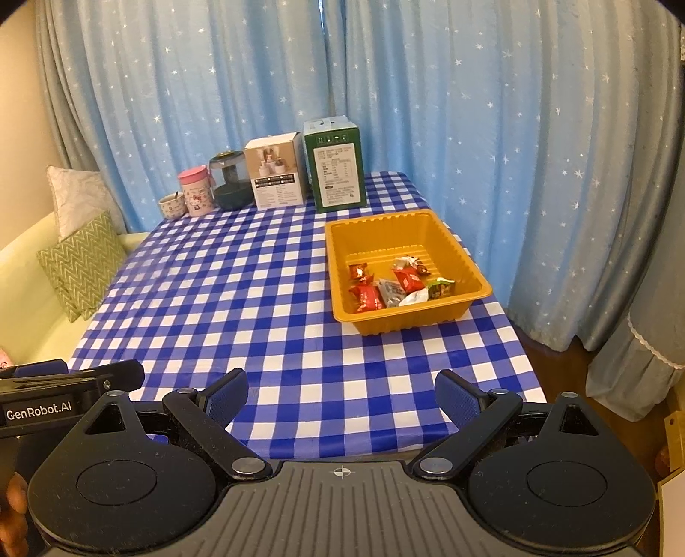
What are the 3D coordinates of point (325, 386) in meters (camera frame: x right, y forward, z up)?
(-0.021, 0.398, -0.114)

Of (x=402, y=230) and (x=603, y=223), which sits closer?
(x=402, y=230)

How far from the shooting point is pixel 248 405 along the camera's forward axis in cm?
38.6

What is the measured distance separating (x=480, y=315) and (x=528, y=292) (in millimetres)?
943

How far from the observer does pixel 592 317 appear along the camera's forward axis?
3.616 ft

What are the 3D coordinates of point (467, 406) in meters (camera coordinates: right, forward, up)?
(0.042, 0.097, -0.037)

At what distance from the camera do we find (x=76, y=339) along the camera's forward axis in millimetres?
1021

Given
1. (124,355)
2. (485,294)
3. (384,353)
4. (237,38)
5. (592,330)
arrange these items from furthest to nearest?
1. (592,330)
2. (237,38)
3. (124,355)
4. (384,353)
5. (485,294)

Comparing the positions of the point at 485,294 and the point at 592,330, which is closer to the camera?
the point at 485,294

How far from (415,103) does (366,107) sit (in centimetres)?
15.7

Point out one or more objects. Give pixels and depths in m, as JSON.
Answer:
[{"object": "orange tray", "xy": [466, 264], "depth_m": 0.456}, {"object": "green box", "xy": [338, 171], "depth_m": 0.717}]

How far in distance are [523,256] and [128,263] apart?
4.502 ft

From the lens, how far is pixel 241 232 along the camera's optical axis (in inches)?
29.89

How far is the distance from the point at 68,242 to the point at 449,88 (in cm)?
160.2

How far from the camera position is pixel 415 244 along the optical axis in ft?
2.035

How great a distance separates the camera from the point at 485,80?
0.733 m

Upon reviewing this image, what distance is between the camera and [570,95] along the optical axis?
2.110 feet

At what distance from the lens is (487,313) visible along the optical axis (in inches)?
17.93
